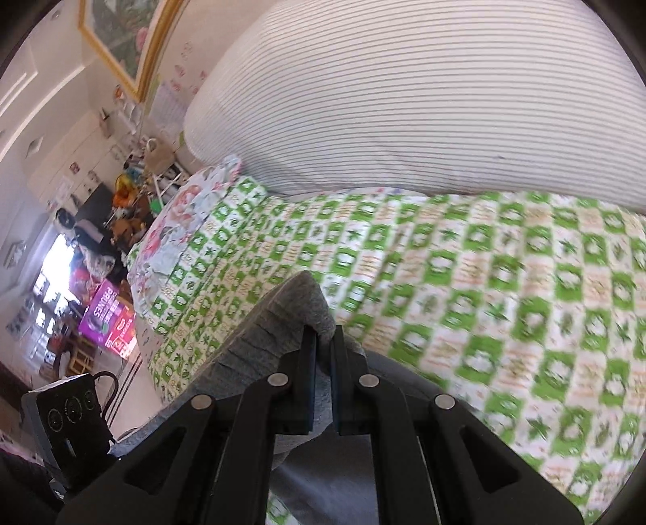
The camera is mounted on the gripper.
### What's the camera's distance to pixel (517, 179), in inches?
10.6

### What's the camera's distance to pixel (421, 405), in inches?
2.7

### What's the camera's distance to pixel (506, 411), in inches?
5.3

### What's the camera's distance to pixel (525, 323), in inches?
6.4

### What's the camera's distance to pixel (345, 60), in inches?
11.0

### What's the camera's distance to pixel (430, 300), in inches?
9.7

